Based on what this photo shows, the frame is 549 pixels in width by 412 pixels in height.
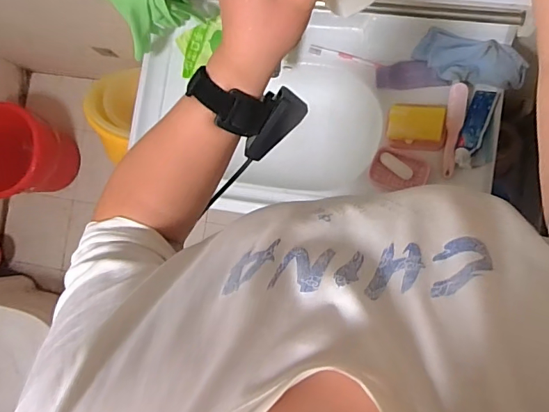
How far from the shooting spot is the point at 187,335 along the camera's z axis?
0.258 meters

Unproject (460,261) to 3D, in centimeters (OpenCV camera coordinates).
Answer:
(10.6, 3.1, 24.6)

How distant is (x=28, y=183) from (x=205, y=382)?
1789mm

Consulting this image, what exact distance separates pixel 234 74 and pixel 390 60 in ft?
2.491

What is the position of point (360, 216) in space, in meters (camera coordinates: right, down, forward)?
(0.063, 0.007, 0.321)

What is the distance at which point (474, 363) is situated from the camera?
198 millimetres

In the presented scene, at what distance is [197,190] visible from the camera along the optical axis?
0.399 m

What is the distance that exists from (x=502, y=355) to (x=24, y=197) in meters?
2.037

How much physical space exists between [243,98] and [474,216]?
0.661 ft

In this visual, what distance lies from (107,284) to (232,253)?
91mm

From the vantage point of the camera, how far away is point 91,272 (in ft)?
1.102

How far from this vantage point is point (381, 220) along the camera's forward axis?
30.9 cm

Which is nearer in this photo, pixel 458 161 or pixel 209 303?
pixel 209 303

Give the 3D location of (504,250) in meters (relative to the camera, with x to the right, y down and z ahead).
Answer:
(0.131, 0.026, 0.246)

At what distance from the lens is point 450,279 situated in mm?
242

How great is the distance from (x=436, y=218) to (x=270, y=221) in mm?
122

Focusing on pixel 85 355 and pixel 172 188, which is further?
pixel 172 188

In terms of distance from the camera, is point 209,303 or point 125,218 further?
point 125,218

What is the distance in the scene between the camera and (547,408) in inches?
6.78

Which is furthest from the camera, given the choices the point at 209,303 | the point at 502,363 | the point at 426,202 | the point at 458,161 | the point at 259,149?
the point at 458,161

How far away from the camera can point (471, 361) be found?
0.199 metres

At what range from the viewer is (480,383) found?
191 millimetres

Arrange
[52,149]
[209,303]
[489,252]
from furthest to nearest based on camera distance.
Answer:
[52,149] > [209,303] > [489,252]
